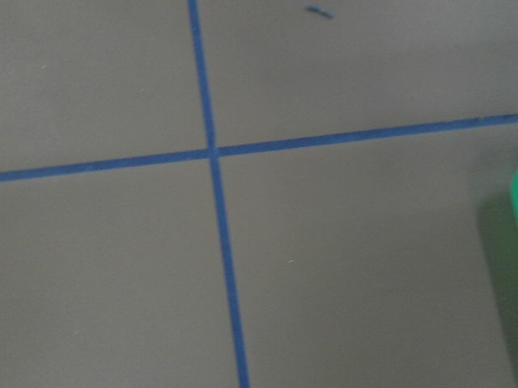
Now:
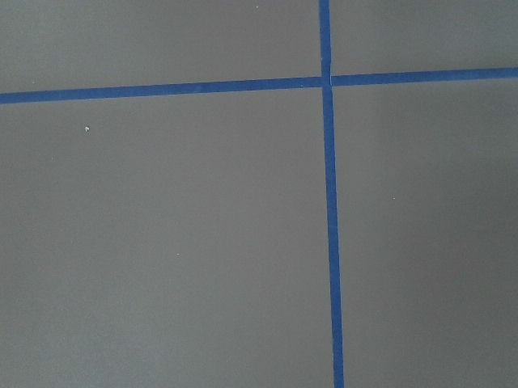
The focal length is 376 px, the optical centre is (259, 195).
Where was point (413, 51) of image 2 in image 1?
[293, 118]
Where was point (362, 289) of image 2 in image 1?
[267, 358]
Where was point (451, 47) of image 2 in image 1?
[327, 112]
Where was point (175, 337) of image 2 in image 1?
out of view
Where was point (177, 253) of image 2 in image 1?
[76, 335]
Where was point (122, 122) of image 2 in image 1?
[19, 207]
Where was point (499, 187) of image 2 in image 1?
[393, 241]
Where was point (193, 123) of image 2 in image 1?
[87, 202]
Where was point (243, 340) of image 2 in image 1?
out of view
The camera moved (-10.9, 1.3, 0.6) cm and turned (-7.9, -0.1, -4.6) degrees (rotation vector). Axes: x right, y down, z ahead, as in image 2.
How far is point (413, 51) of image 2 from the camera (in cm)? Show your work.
Match in image 1: (293, 118)
Lens distortion: small
Corrected for the turn = (293, 118) rotated by (7.9, 0.1, 4.6) degrees = (303, 65)
Parallax in x = 303 - 413 = -110 px
Pixels from centre = 303 - 259 = 44 px
Depth = (focal length * move right - pixels from centre * move ahead) / parallax = (376 * (-10.9) - 44 * 0.6) / (-110) = (-4098.4 - 26.4) / (-110) = -4124.8 / (-110) = 37.5 cm
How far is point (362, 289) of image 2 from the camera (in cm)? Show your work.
Match in image 1: (267, 358)
Lens distortion: small
Corrected for the turn = (267, 358) rotated by (7.9, 0.1, 4.6) degrees = (257, 300)
Parallax in x = 257 - 362 = -105 px
Pixels from centre = 257 - 259 = -2 px
Depth = (focal length * move right - pixels from centre * move ahead) / parallax = (376 * (-10.9) - (-2) * 0.6) / (-105) = (-4098.4 - (-1.2)) / (-105) = -4097.2 / (-105) = 39.0 cm
